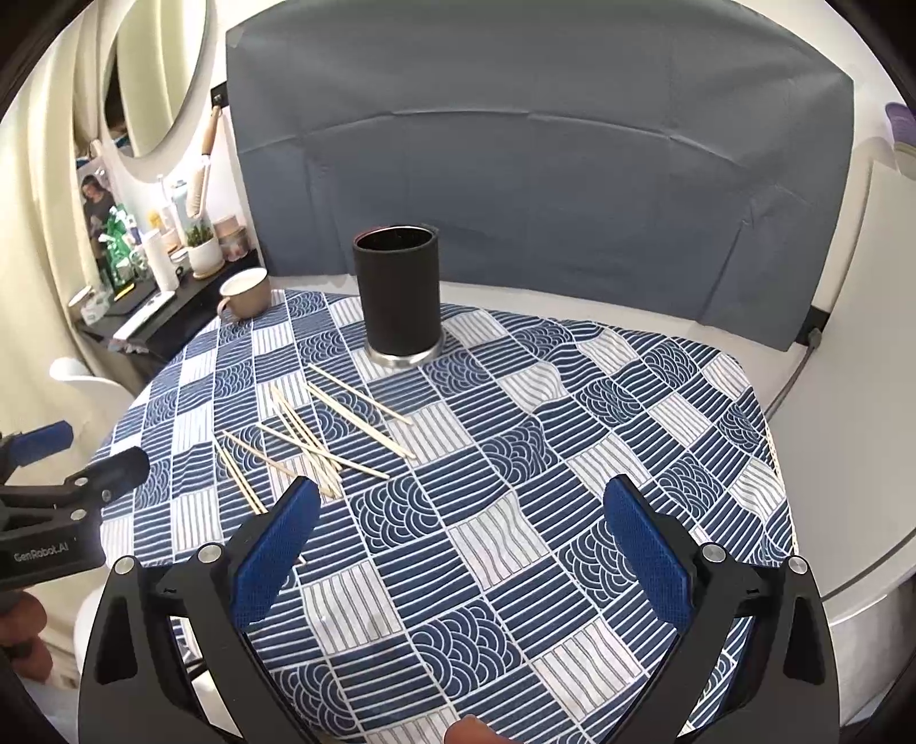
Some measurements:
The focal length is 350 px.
If this picture were projected onto a screen, which side would the beige mug near (246, 293) be on for the audience in front: left or right?
left
To slide the beige mug near (246, 293) away from the centre of the photo, which side of it should I push, left or right?
right
